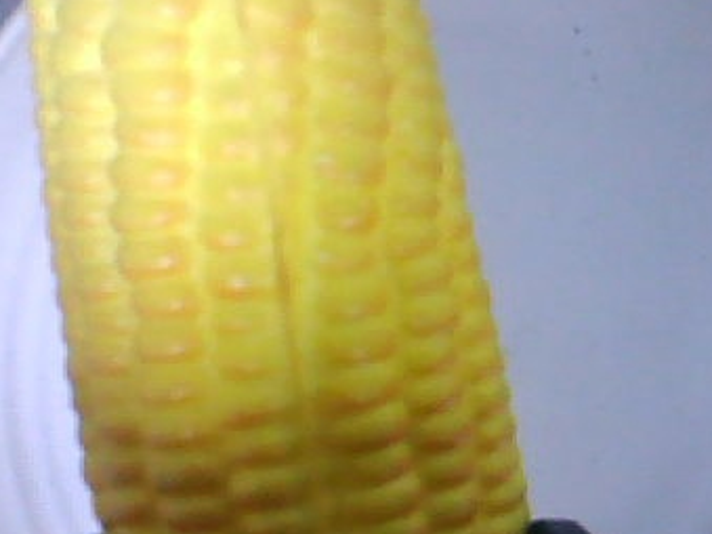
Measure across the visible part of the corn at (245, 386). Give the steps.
True span: about 4.1 cm
Edge pixels: (81, 413), (497, 347)
Span in the image = sqrt((497 - 81)^2 + (413 - 347)^2) = 421 px
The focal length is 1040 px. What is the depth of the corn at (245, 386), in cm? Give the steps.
Depth = focal length * true span / span in the image = 1040 * 4.1 / 421 = 10.1 cm
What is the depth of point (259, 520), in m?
0.094
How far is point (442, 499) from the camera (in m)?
0.098
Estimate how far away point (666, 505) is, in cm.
17.4
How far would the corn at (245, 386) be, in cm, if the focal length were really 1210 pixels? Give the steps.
Depth = focal length * true span / span in the image = 1210 * 4.1 / 421 = 11.8 cm
